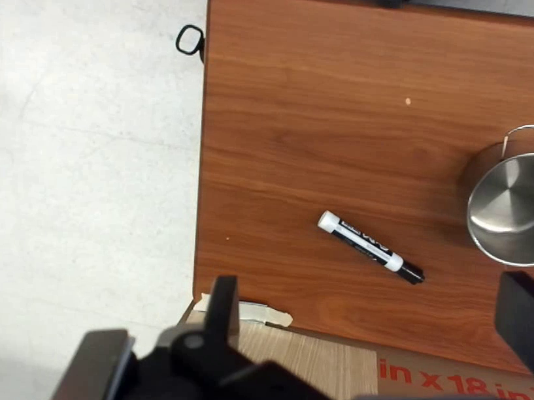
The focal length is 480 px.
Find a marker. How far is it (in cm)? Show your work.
Position in the image: (334, 226)
Edges: (321, 217), (423, 280)
Span in the image = √((423 − 321)² + (280 − 217)²) = 120 px
Physical span ≈ 12.2 cm
Distance from the camera = focal length × physical span ÷ span in the image = 480 × 12.2 ÷ 120 = 48.8 cm
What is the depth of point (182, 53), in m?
1.225
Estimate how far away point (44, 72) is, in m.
1.313
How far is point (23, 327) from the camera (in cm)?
174.7
